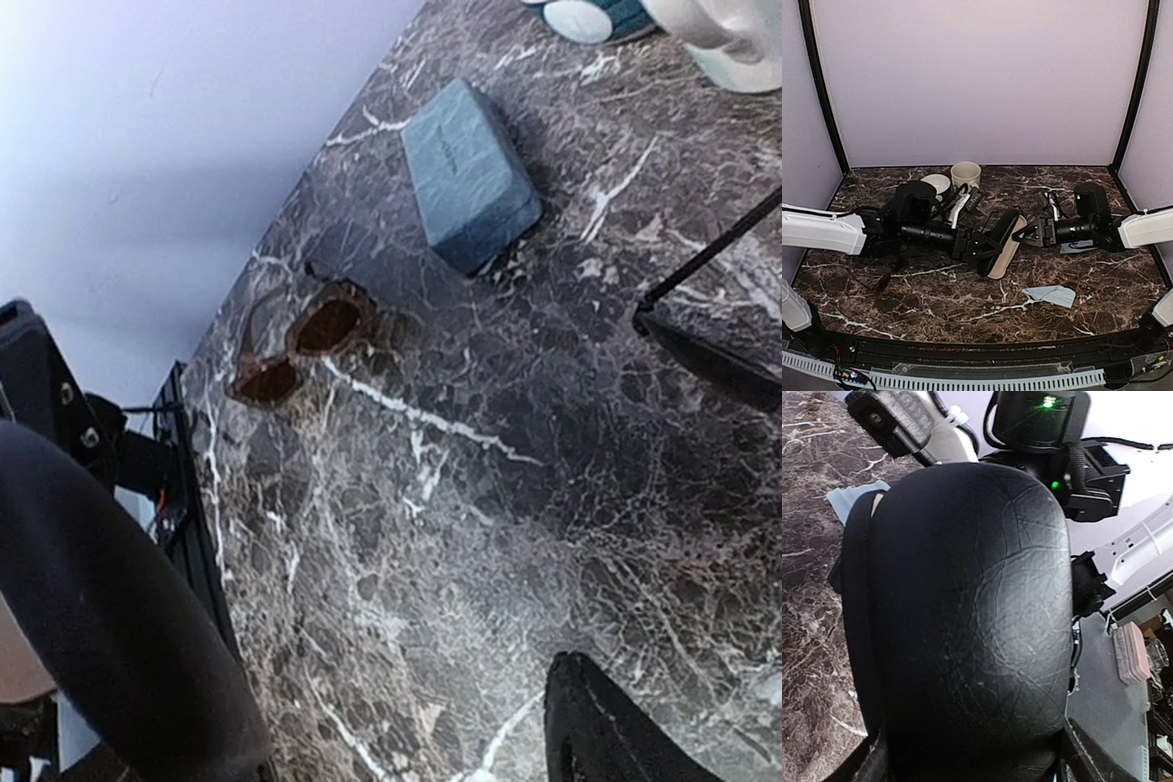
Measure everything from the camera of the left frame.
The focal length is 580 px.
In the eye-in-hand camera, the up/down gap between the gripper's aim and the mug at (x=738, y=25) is 14.9 cm up.
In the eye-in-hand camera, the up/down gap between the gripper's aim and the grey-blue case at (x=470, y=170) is 6.4 cm up.
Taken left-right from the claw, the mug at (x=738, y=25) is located 15.1 cm to the right.
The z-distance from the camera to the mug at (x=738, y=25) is 18.2 cm.
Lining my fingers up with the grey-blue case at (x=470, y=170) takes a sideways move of 5.0 cm to the right.
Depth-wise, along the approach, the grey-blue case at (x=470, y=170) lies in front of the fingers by 28.2 cm.
